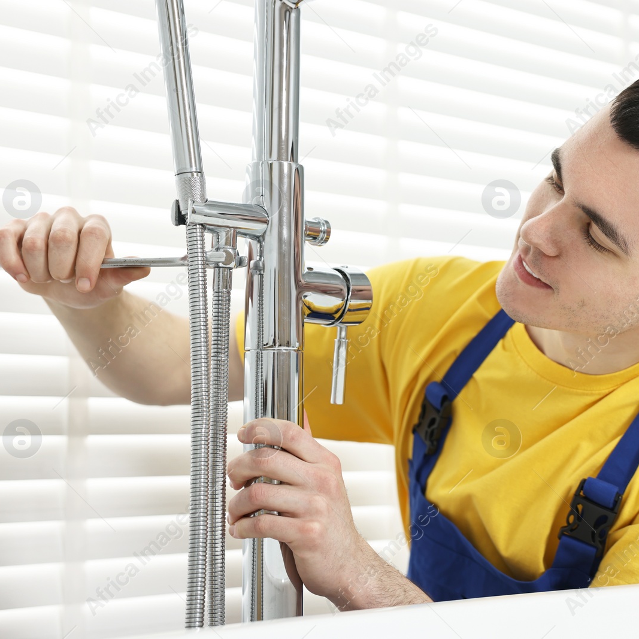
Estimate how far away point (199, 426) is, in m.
0.554
